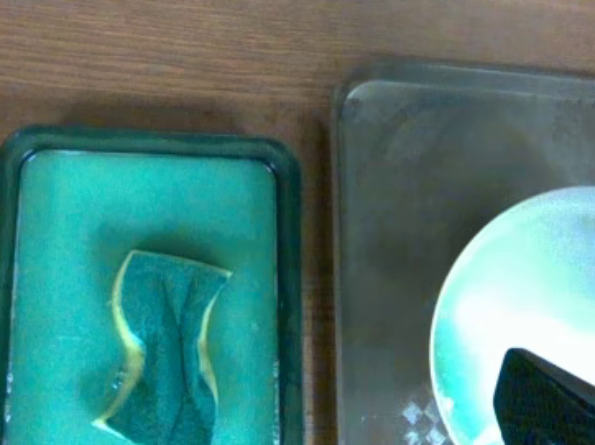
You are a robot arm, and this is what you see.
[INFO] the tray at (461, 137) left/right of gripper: right
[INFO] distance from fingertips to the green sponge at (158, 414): 0.25 metres
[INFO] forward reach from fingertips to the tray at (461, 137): 0.34 metres
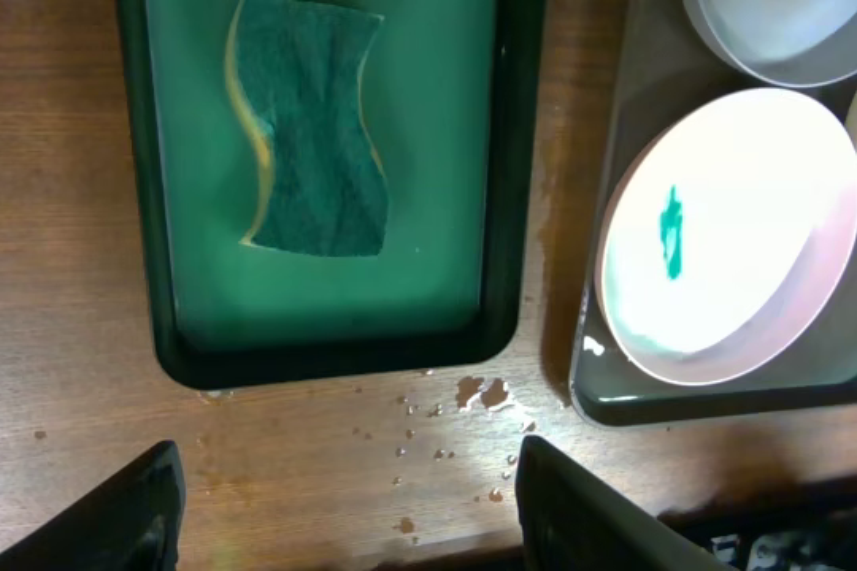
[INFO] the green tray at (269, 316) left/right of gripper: left
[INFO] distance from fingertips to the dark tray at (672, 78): 0.32 metres
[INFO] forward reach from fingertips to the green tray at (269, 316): 0.18 metres
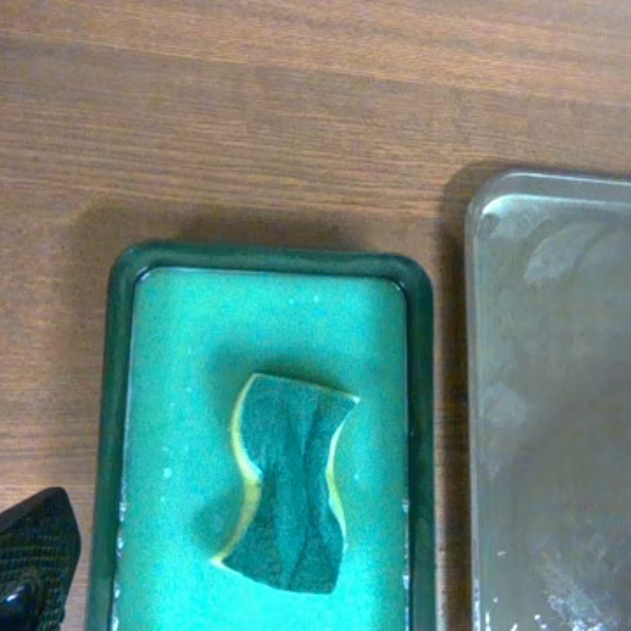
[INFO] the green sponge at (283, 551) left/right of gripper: left
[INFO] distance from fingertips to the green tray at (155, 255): 0.28 metres
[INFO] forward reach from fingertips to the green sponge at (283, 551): 0.16 metres
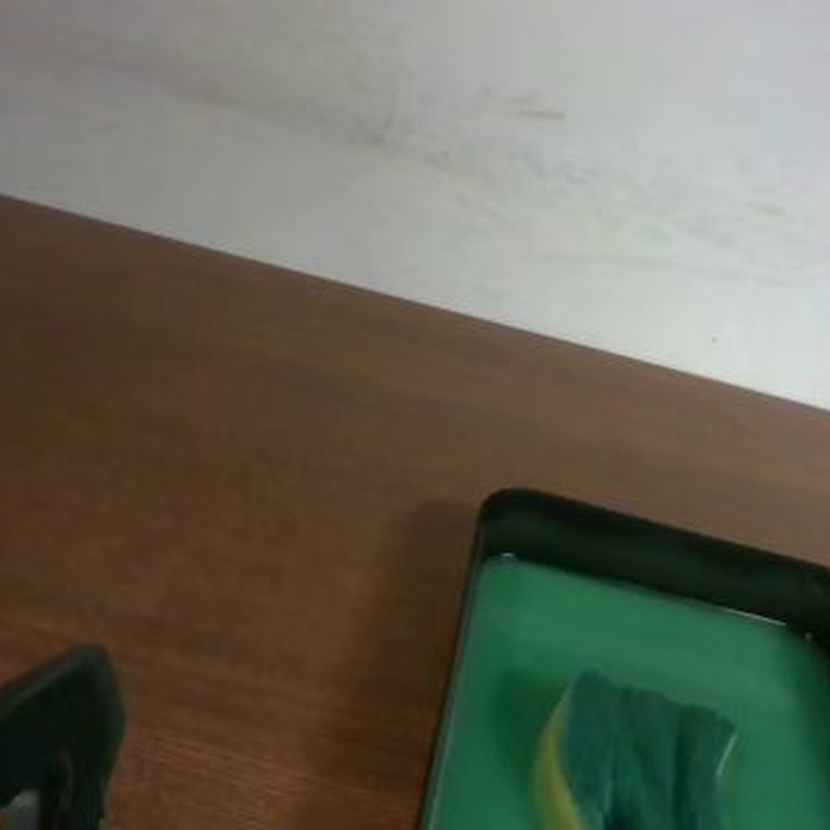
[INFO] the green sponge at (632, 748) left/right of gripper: right
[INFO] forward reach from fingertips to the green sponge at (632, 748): 0.11 metres
